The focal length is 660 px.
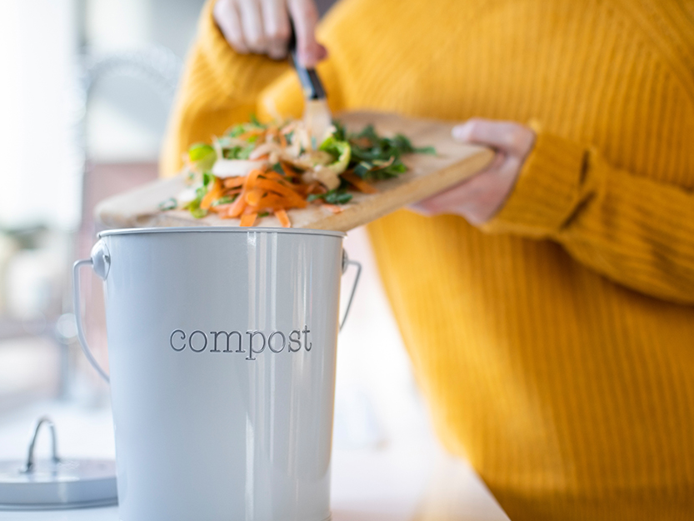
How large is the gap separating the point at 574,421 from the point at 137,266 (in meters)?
0.62

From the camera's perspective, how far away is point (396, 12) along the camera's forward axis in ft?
3.23

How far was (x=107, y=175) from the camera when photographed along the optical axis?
2.30 metres

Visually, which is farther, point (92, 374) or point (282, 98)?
point (92, 374)

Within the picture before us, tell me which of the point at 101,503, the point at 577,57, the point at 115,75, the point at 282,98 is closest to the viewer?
the point at 101,503

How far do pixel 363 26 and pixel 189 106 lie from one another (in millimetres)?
297

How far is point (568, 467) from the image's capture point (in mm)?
812

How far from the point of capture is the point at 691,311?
0.82m

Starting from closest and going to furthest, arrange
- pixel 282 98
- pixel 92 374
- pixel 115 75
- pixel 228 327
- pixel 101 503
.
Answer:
pixel 228 327 → pixel 101 503 → pixel 282 98 → pixel 92 374 → pixel 115 75

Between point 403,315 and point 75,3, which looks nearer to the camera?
point 403,315

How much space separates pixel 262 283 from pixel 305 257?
3 centimetres

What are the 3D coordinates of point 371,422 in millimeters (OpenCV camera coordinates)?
(34, 218, 888)

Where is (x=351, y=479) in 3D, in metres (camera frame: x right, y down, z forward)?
(0.00, 0.21, 0.64)

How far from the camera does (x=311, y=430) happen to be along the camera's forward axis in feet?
1.35

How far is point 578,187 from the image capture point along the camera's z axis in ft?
2.21

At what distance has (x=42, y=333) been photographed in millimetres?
1494

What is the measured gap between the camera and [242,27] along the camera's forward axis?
0.76 metres

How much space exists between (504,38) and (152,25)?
2.07m

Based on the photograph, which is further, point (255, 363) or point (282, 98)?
point (282, 98)

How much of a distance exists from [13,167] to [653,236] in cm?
250

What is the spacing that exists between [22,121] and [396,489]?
100 inches

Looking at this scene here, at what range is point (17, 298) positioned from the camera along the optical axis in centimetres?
179

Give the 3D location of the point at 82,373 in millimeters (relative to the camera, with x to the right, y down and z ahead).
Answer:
(-582, 248, 1451)
